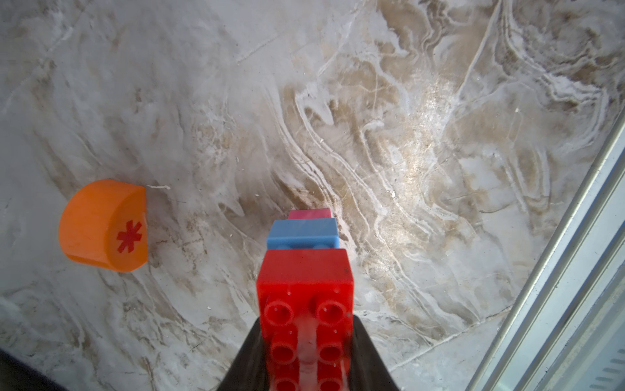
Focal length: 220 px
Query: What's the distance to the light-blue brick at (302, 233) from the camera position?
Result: ~9.8 cm
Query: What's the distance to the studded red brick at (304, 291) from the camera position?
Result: ~7.0 cm
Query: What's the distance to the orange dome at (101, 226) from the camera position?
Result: ~14.5 cm
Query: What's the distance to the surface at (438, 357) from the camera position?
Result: ~21.1 cm
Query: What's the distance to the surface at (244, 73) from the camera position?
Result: ~14.5 cm
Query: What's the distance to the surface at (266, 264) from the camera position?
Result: ~7.8 cm
